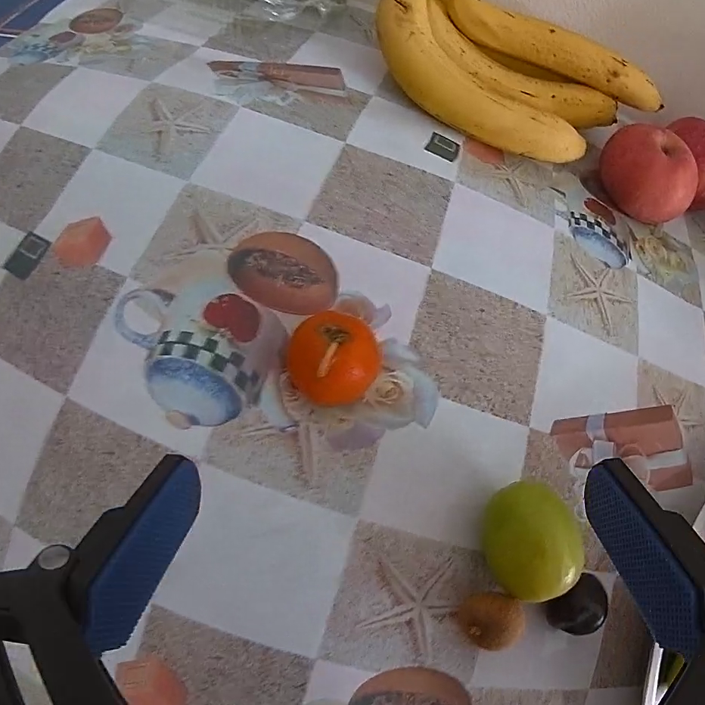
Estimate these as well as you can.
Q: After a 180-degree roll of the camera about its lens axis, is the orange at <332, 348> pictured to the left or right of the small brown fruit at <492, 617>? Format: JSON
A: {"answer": "right"}
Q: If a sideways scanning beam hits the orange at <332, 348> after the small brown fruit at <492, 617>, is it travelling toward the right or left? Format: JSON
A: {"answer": "left"}
